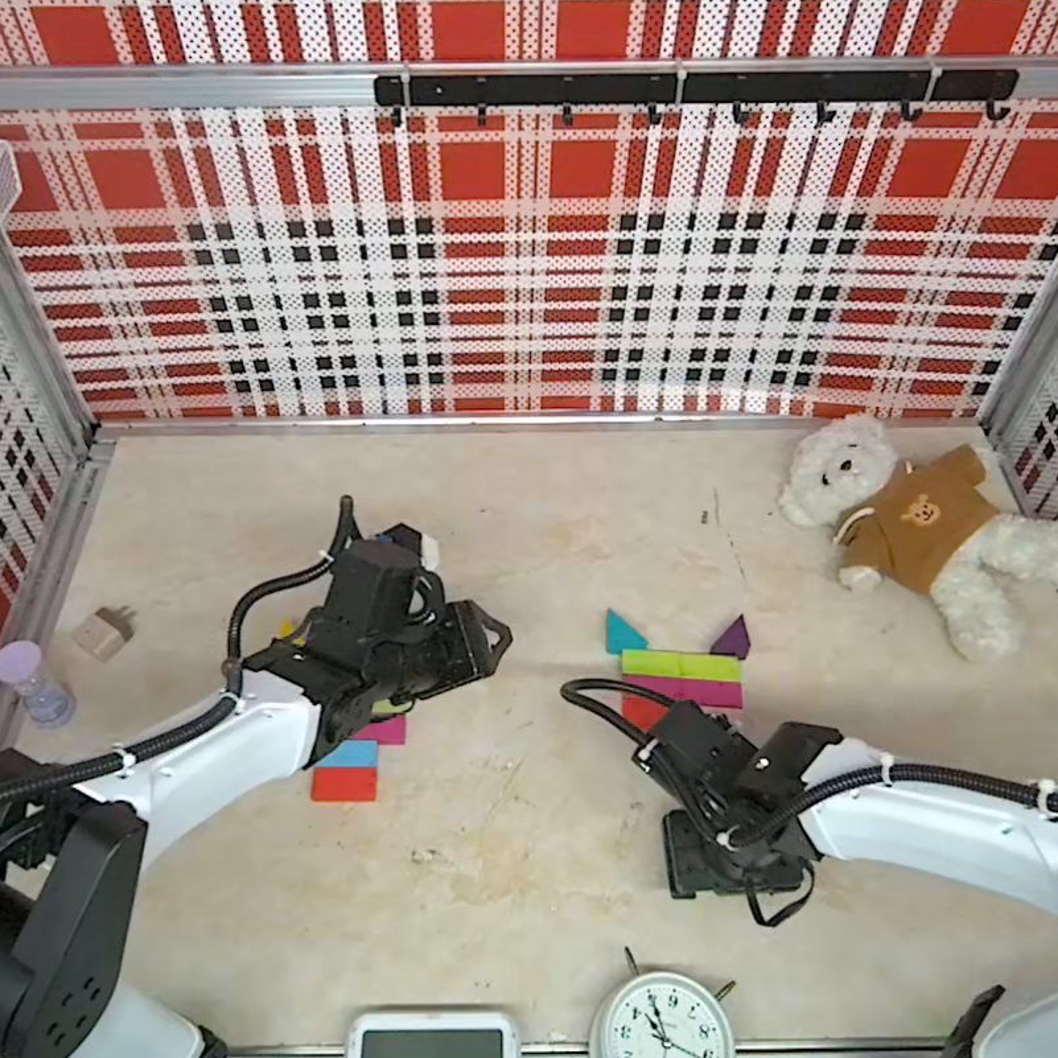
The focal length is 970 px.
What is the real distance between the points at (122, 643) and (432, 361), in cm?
50.3
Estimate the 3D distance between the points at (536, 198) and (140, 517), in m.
0.59
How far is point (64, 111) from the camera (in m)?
0.95
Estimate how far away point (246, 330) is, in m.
1.18
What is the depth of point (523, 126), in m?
0.97
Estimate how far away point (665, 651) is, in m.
1.02
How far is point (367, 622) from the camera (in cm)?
69.9
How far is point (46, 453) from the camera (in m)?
1.22
